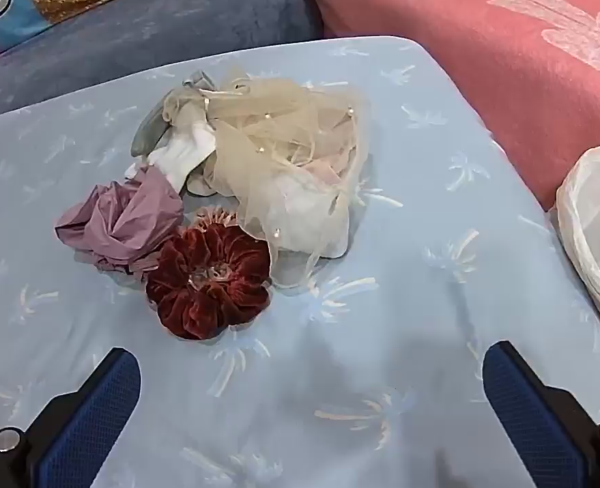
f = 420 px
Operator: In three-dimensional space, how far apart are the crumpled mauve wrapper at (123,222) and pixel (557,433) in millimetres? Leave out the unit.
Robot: 273
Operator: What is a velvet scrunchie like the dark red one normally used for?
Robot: Tying up hair
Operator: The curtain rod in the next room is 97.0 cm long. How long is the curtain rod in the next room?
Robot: The curtain rod is 97.0 cm long.
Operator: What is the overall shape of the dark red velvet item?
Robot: Round
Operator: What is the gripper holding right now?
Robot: Nothing
